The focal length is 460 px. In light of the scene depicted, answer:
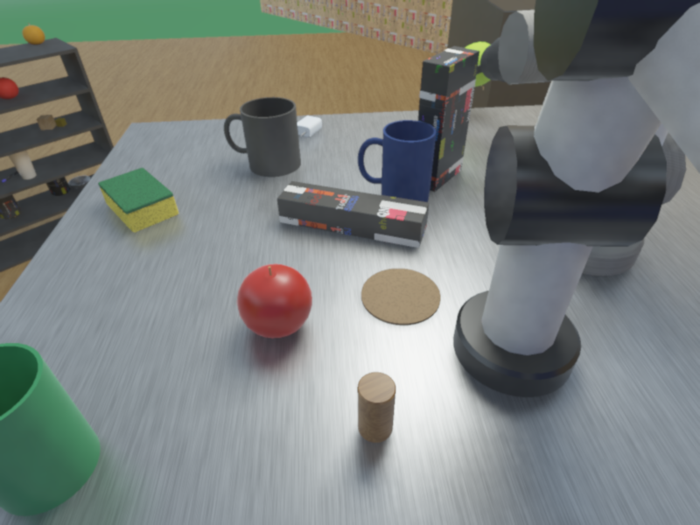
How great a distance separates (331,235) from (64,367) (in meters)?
0.34

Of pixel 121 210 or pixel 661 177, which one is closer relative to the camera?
pixel 661 177

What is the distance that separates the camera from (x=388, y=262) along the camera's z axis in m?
0.59

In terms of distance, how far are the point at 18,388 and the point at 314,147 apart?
60.4cm

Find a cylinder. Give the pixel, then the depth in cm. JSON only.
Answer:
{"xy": [375, 406], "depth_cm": 36.3}

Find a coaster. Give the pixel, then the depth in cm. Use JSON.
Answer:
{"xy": [401, 297], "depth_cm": 53.3}

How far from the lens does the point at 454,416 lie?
16.43 inches

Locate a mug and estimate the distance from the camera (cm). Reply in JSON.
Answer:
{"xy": [403, 159], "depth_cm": 62.7}

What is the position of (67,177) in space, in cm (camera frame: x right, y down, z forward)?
(-143.7, -43.4, 232.9)

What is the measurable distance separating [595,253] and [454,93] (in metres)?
0.28

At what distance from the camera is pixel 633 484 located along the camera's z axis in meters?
0.37

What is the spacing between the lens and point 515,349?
1.396 feet

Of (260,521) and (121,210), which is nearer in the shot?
(260,521)

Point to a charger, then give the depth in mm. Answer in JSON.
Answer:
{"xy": [309, 126], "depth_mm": 868}

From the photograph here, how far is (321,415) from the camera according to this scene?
1.381 feet

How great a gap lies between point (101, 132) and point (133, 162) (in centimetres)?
125.0

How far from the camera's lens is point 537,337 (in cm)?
41.1

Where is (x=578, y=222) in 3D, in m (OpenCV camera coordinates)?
(0.159, -0.028, 0.318)

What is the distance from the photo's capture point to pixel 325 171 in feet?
2.55

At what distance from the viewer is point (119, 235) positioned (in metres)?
0.64

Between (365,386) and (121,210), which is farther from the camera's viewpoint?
(121,210)
